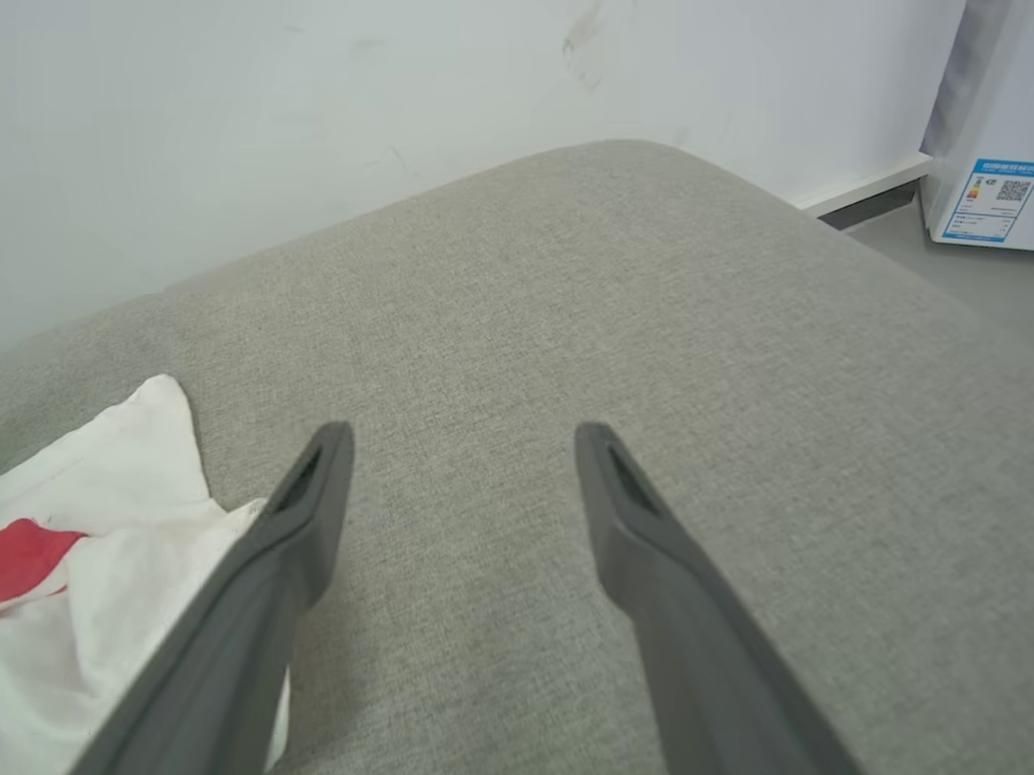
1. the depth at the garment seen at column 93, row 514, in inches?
About 9.1 inches.
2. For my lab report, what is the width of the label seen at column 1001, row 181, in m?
About 0.073 metres.
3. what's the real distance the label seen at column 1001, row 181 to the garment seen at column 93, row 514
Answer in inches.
About 36.7 inches.
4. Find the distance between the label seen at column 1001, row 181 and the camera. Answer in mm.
About 620 millimetres.
